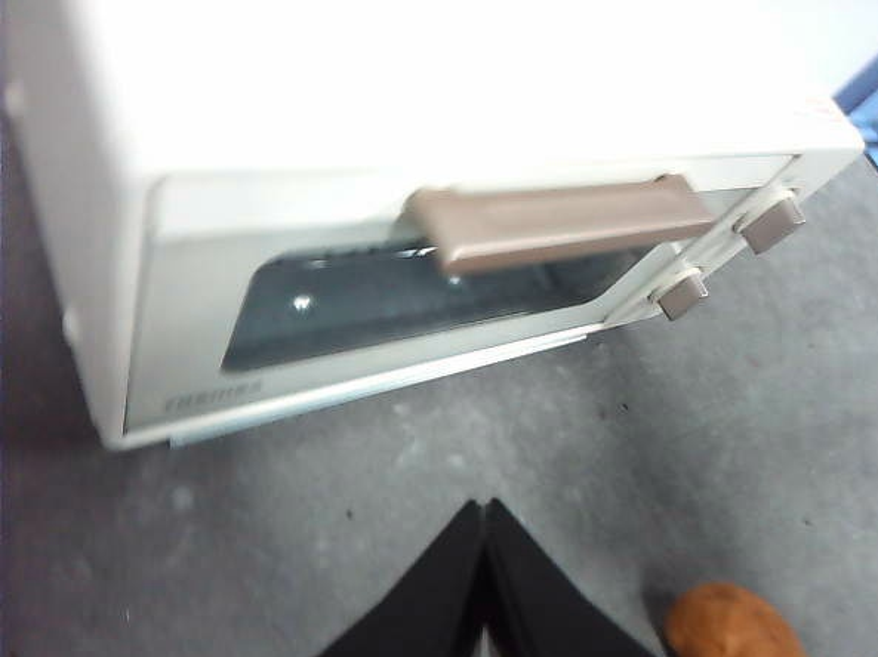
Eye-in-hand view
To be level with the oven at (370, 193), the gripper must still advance 10.2 cm.
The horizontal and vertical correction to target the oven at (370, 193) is 3.5 cm to the left and 4.6 cm up.
